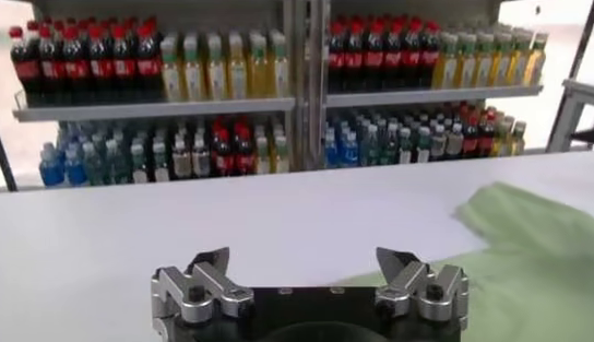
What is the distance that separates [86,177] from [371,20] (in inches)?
47.51

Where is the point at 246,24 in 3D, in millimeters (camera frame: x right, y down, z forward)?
(-200, -573, 1397)

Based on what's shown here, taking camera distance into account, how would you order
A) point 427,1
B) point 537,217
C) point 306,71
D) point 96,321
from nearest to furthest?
point 96,321 → point 537,217 → point 306,71 → point 427,1

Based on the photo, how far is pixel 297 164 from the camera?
1313mm

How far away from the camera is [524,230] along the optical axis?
44.0cm

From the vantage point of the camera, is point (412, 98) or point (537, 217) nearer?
point (537, 217)

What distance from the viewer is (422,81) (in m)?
1.345

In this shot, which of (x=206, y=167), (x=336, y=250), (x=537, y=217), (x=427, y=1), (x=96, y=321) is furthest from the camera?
(x=427, y=1)

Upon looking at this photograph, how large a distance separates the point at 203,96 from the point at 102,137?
396 mm

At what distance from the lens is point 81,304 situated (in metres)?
0.324

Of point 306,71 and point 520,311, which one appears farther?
point 306,71

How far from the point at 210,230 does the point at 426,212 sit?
0.277m

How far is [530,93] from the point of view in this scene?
142.1cm

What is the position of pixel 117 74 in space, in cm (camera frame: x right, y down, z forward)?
(-56.1, -29.9, 109.3)

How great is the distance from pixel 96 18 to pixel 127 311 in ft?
4.353

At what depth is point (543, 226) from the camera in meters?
0.445

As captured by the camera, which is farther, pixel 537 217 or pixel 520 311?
pixel 537 217

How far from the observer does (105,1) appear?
1261 millimetres

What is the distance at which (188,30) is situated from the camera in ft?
4.467

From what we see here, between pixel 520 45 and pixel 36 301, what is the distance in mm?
1583

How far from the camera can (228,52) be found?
1.172m

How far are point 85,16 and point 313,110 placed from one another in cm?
92.1

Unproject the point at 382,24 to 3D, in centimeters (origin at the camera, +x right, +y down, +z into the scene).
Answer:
(30.6, -52.4, 129.7)
